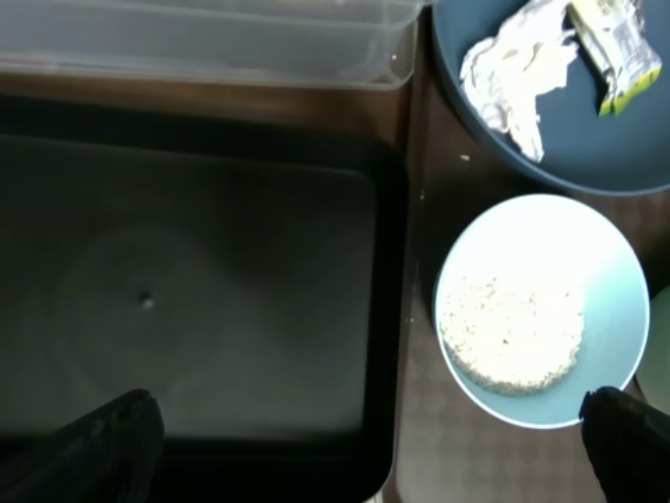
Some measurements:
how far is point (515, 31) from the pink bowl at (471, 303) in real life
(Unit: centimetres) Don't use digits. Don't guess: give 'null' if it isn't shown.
null
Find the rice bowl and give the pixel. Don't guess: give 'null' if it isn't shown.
(603, 239)
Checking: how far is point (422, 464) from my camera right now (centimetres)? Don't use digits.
Twenty-six centimetres.
